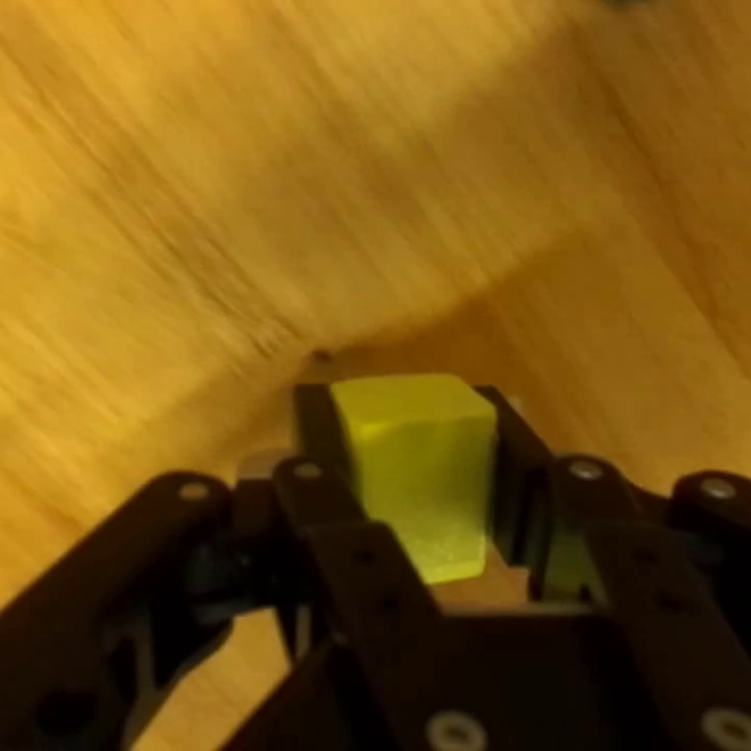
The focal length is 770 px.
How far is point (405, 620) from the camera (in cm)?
8.5
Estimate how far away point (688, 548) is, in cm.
11.6
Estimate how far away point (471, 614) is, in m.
0.095
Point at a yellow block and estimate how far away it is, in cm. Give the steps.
Position in the image: (417, 418)
Endpoints: (409, 375), (440, 581)
Apparent span = √((440 − 409)² + (581 − 375)²) = 208 px
Physical span ≈ 4.3 cm
Depth = focal length × physical span / apparent span = 770 × 4.3 / 208 = 15.9 cm
